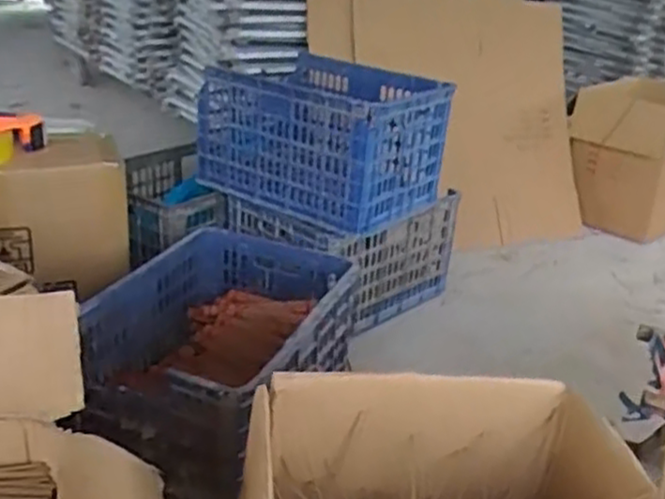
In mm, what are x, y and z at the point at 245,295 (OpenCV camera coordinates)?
(-165, 88, 1418)

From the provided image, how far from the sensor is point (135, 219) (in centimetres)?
162.2

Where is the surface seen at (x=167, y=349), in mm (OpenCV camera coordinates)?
(-281, 170, 1280)

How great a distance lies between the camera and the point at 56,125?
1.84 m

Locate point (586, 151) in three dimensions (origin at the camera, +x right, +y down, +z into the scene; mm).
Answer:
(744, -287, 2178)

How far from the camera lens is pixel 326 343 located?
129.0 cm

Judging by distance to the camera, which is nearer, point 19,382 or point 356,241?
point 19,382

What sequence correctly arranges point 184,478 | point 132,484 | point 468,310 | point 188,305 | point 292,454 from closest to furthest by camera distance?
1. point 132,484
2. point 292,454
3. point 184,478
4. point 188,305
5. point 468,310

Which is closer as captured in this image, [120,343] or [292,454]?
[292,454]

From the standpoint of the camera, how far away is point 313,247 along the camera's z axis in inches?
57.95

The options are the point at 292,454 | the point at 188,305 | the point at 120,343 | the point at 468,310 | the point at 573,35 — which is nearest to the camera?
the point at 292,454

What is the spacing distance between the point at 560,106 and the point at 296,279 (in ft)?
3.81

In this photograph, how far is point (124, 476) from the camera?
0.72 metres

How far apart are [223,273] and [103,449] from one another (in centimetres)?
76.5

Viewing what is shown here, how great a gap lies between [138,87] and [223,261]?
5.198 feet

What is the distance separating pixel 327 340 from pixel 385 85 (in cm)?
61.5

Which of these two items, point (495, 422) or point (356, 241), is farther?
point (356, 241)

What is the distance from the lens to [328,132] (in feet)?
4.87

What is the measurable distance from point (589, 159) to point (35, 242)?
152.8cm

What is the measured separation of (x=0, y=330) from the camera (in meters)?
0.73

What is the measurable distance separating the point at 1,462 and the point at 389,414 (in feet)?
1.35

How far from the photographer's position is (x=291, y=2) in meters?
2.37

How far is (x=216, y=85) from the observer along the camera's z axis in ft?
5.28
